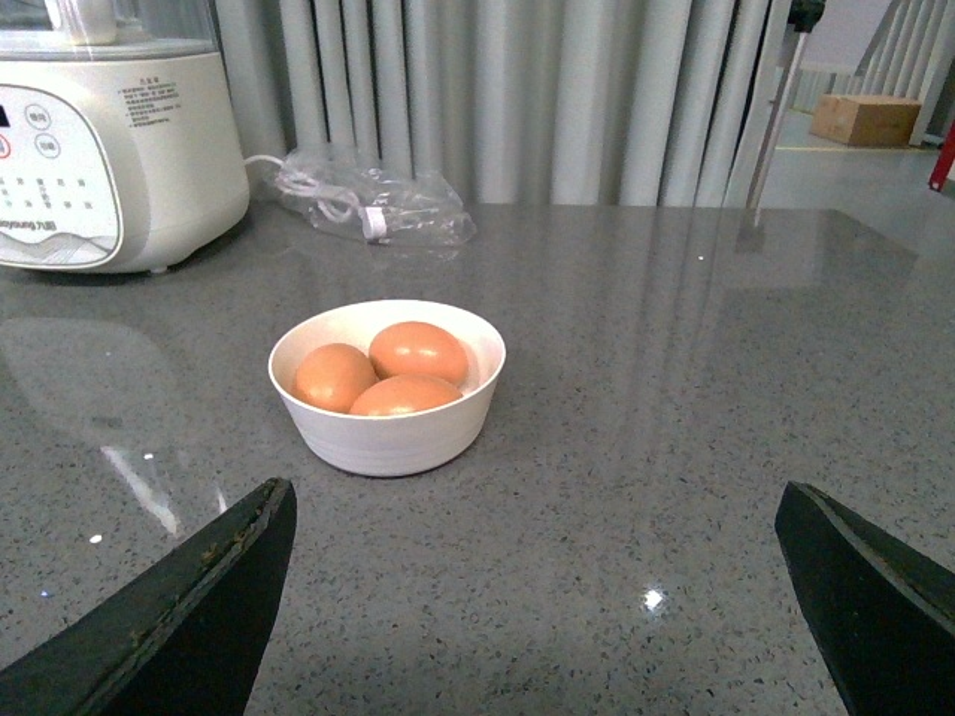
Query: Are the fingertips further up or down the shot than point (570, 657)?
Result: up
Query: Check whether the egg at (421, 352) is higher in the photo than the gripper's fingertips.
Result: yes
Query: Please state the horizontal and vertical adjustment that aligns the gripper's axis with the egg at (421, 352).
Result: 40mm to the left, then 88mm down
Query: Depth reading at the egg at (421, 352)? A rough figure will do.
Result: 326mm
